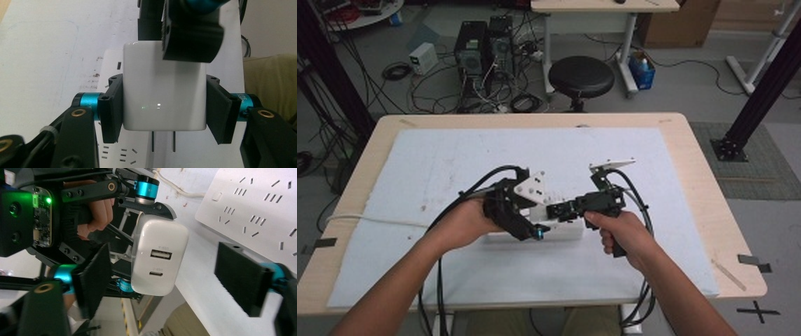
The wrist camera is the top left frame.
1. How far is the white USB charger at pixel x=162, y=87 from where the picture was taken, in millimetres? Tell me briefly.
The camera is separated from the white USB charger at pixel x=162, y=87 by 75 mm.
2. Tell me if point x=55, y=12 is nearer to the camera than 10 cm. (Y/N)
N
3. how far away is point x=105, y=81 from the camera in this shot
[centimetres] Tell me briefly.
The z-distance from the camera to point x=105, y=81 is 23.0 cm.
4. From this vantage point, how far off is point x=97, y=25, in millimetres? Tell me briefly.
From the lens, point x=97, y=25 is about 300 mm away.
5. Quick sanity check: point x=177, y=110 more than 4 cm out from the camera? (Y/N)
Y
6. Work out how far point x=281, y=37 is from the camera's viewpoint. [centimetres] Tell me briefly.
The camera sees point x=281, y=37 at a depth of 95.1 cm.
